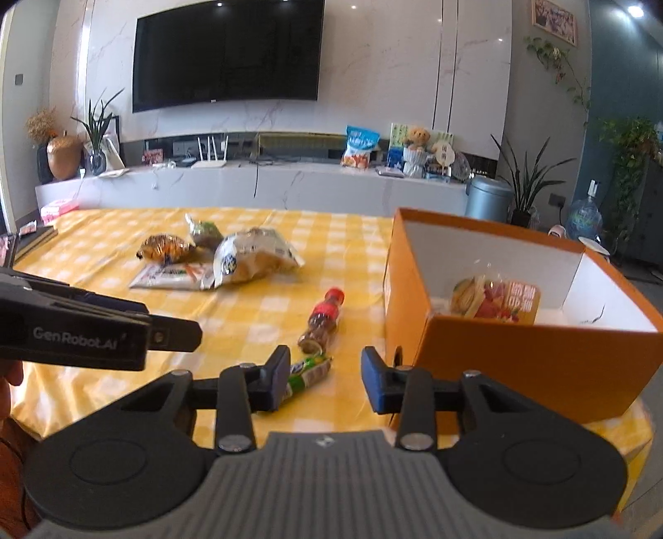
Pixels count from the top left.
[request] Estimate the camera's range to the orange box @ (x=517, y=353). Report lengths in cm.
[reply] 16.7 cm, roughly.
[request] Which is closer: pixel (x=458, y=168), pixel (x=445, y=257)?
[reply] Pixel (x=445, y=257) is closer to the camera.
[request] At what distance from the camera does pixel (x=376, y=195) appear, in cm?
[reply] It's about 160.2 cm away.
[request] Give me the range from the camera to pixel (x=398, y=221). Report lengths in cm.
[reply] Roughly 31.7 cm.
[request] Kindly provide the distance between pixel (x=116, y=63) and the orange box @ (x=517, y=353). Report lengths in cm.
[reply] Somewhere around 245.7 cm.
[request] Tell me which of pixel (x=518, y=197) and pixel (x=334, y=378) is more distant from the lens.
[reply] I'd go with pixel (x=518, y=197).
